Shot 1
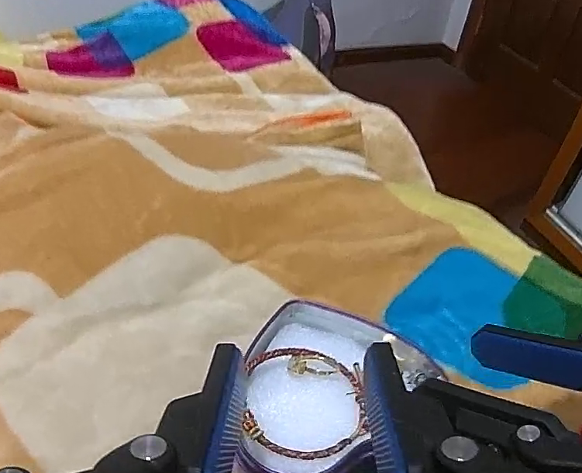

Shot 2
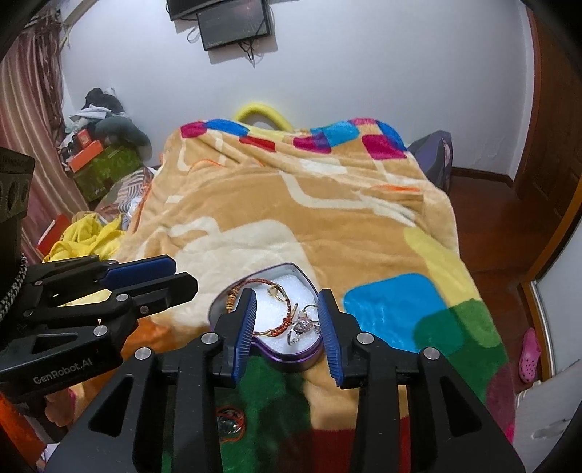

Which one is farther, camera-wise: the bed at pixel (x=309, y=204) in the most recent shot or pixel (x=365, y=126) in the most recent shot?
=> pixel (x=365, y=126) in the most recent shot
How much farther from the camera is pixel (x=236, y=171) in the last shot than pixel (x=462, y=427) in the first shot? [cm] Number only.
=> 23.6
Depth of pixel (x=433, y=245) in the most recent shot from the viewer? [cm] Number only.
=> 24.4
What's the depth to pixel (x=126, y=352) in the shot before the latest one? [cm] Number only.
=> 23.6
